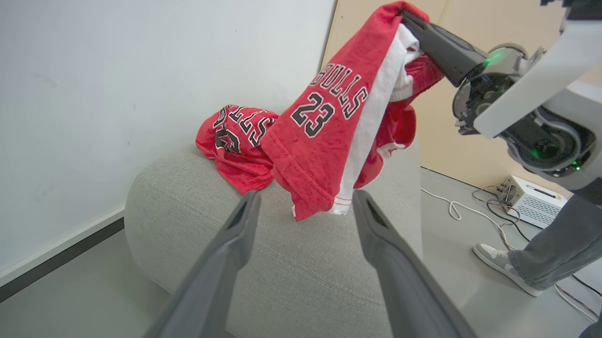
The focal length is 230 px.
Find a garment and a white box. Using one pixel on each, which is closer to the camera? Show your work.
Garment: at (231, 134), depth ~ 40.7 cm
White box: at (534, 200), depth ~ 118.4 cm
Compare the depths: 40.7 < 118.4
Closer: garment
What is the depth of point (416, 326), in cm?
5.1
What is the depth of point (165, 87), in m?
0.623
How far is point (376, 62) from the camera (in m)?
0.178
